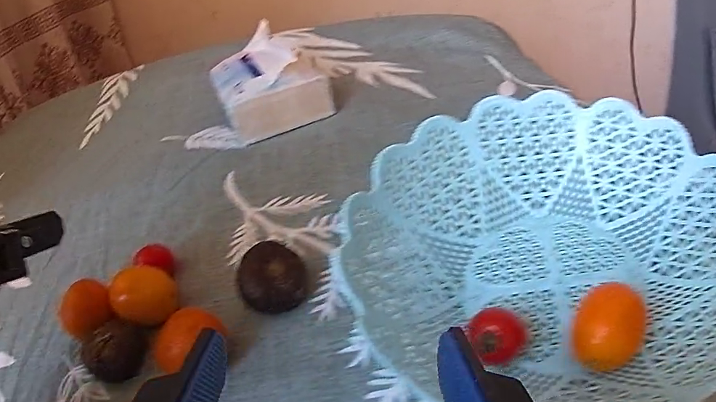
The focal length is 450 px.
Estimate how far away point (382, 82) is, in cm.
44.1
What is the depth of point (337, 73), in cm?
48.2
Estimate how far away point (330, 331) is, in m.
0.232
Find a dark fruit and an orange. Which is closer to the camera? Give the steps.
Dark fruit: at (274, 275), depth ~ 24.0 cm
Orange: at (608, 324), depth ~ 15.8 cm
Compare the depths: 15.8 < 24.0
Closer: orange
